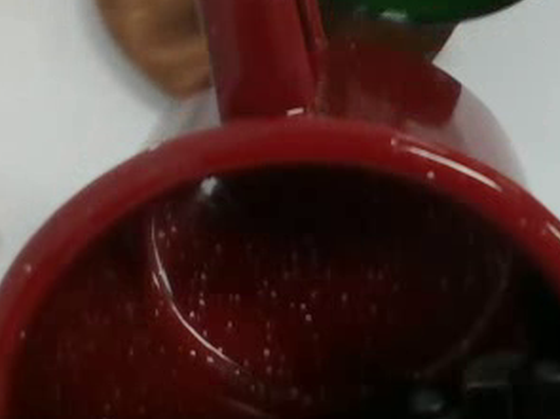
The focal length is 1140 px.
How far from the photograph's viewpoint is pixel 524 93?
43.2 centimetres

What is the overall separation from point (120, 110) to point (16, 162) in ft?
0.141

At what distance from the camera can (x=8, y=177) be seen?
44.3 cm

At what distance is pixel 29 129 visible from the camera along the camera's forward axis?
1.475 ft

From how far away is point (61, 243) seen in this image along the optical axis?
150 millimetres

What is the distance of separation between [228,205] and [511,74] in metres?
0.253

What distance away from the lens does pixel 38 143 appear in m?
0.448

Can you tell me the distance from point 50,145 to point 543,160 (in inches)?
7.35

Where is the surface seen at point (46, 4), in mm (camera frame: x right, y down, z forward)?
(-91, -81, 466)

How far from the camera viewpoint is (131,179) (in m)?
0.145

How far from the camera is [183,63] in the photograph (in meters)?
0.433

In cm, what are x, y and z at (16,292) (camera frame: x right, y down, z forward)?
(-3.4, 1.1, 15.3)

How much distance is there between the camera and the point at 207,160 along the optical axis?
0.142 m

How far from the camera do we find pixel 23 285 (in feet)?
0.501

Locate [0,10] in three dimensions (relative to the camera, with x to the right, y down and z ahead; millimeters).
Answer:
(-109, -78, 466)

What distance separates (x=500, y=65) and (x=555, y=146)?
3.9cm
